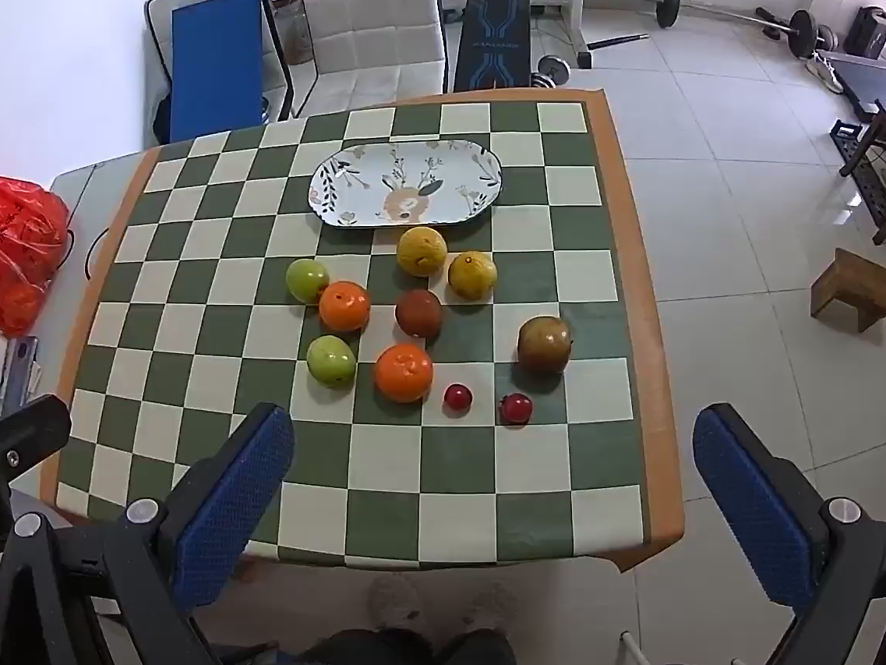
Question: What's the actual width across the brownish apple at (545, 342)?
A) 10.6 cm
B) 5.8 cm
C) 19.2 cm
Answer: B

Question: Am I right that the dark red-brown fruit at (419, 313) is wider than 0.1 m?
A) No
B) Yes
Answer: A

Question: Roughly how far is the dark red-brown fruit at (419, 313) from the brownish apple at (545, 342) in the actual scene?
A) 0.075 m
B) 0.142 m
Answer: B

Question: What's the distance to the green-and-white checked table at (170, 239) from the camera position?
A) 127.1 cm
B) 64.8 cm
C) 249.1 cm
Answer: B

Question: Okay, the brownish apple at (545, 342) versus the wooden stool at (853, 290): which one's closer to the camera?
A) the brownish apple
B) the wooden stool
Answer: A

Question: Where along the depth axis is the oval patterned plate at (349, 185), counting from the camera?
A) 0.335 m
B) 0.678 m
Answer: B

